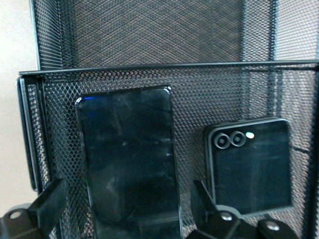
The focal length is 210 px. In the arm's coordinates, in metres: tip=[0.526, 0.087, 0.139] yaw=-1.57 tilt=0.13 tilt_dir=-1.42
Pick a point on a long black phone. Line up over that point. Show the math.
Long black phone: at (129, 159)
Where the gripper would land: (129, 179)
Error right in the picture ~ 0.001 m
Error up in the picture ~ 0.017 m
Picture right, in the arm's axes = (cos(yaw), sin(yaw)) = (cos(-1.57), sin(-1.57)) = (0.001, -1.000)
Picture up, in the arm's axes = (-sin(yaw), cos(yaw)) = (1.000, 0.001)
Move = error right * picture right + error up * picture up = 0.001 * (0.001, -1.000) + 0.017 * (1.000, 0.001) = (0.017, -0.001) m
Target = tip + move = (0.526, 0.087) + (0.017, -0.001) = (0.543, 0.086) m
Distance to move = sqrt(0.017**2 + (-0.001)**2) = 0.017 m
Lined up already (within 0.02 m)? 0.017 < 0.02, so yes
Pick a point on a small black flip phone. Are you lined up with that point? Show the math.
Small black flip phone: at (250, 165)
Where the gripper would land: (129, 179)
Error right in the picture ~ 0.101 m
Error up in the picture ~ 0.010 m
Picture right, in the arm's axes = (cos(yaw), sin(yaw)) = (cos(-1.57), sin(-1.57)) = (0.001, -1.000)
Picture up, in the arm's axes = (-sin(yaw), cos(yaw)) = (1.000, 0.001)
Move = error right * picture right + error up * picture up = 0.101 * (0.001, -1.000) + 0.010 * (1.000, 0.001) = (0.010, -0.101) m
Target = tip + move = (0.526, 0.087) + (0.010, -0.101) = (0.536, -0.014) m
Distance to move = sqrt(0.010**2 + (-0.101)**2) = 0.101 m
Lined up (within 0.02 m)? 0.101 >= 0.02, so no
